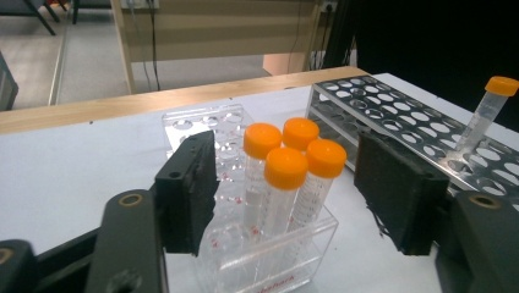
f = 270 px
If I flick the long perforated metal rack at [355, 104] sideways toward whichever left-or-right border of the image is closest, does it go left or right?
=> Right.
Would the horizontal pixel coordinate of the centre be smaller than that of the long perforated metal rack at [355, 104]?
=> Yes.
